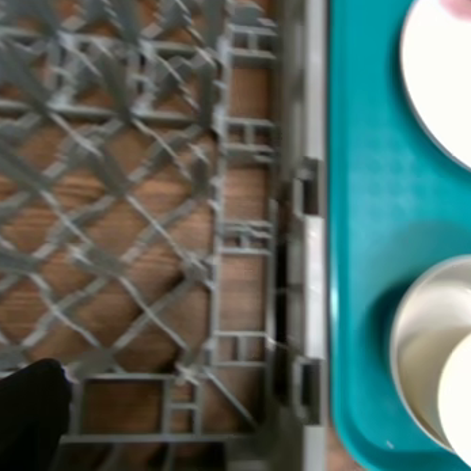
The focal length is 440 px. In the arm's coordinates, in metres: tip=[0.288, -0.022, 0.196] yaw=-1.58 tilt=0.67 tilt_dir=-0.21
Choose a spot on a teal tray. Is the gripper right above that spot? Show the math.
Teal tray: at (418, 213)
Spot straight below the gripper: (231, 340)
Offset right in the picture ≈ 0.136 m
Offset up in the picture ≈ 0.090 m
Picture right, in the arm's axes = (cos(yaw), sin(yaw)) = (cos(-1.58), sin(-1.58)) = (-0.009, -1.000)
Picture up, in the arm's axes = (-sin(yaw), cos(yaw)) = (1.000, -0.009)
Move = offset right × picture right + offset up × picture up = 0.136 × (-0.009, -1.000) + 0.090 × (1.000, -0.009) = (0.089, -0.137) m
Target = tip + move = (0.288, -0.022) + (0.089, -0.137) = (0.377, -0.159) m
Length of the move = √(0.089² + (-0.137)²) = 0.163 m
Lined up (within 0.02 m)? 0.163 ≥ 0.02, so no
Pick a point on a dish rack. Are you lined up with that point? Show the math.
Dish rack: at (41, 95)
Spot straight below the gripper: (231, 340)
Offset right in the picture ≈ -0.121 m
Offset up in the picture ≈ 0.147 m
Picture right, in the arm's axes = (cos(yaw), sin(yaw)) = (cos(-1.58), sin(-1.58)) = (-0.009, -1.000)
Picture up, in the arm's axes = (-sin(yaw), cos(yaw)) = (1.000, -0.009)
Move = offset right × picture right + offset up × picture up = -0.121 × (-0.009, -1.000) + 0.147 × (1.000, -0.009) = (0.148, 0.120) m
Target = tip + move = (0.288, -0.022) + (0.148, 0.120) = (0.436, 0.098) m
Length of the move = √(0.148² + 0.120²) = 0.191 m
Lined up (within 0.02 m)? 0.191 ≥ 0.02, so no
